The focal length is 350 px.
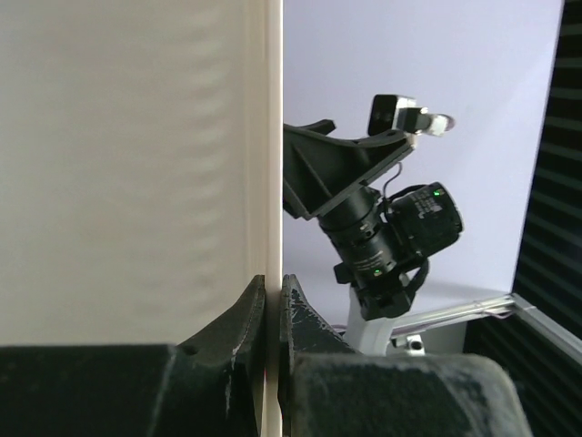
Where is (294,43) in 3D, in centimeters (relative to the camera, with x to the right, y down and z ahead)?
(-0.2, -32.1, 63.3)

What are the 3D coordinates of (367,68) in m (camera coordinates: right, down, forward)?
(0.136, -0.287, 0.660)

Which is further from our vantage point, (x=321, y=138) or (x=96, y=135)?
(x=321, y=138)

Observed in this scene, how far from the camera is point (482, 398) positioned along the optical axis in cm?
3.0

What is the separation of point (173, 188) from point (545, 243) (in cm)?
212.2

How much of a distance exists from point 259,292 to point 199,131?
0.455 feet

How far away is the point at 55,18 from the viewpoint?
7.98 inches

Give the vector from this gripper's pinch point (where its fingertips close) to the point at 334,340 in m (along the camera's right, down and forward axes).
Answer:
(0.017, 0.002, -0.067)

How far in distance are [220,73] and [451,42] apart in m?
0.62

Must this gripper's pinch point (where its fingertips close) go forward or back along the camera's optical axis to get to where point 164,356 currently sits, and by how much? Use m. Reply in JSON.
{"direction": "back", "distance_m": 0.115}

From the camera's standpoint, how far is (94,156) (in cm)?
22.0

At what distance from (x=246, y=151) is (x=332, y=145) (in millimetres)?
67

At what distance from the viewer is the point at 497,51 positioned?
68.2 centimetres

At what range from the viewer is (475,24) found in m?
0.66

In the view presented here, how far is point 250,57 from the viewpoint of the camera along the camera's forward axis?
213 mm

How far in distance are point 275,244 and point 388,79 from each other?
0.64 meters

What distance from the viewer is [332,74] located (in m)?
0.66

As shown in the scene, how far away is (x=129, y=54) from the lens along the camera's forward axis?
21.0 centimetres

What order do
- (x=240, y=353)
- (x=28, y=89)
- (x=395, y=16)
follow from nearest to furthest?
(x=240, y=353) < (x=28, y=89) < (x=395, y=16)

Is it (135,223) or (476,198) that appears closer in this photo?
(135,223)

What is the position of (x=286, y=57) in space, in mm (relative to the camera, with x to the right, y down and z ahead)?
(-16, -297, 639)

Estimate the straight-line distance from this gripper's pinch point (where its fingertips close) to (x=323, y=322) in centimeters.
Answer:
5.8

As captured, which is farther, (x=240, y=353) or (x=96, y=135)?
(x=96, y=135)

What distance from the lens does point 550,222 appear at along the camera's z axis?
5.809 ft

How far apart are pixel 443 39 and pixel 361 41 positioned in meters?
0.16

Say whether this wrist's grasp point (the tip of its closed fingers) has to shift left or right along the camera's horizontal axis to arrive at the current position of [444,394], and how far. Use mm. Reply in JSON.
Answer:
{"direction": "right", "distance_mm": 21}

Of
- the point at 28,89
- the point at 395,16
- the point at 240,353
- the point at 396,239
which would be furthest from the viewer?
the point at 395,16
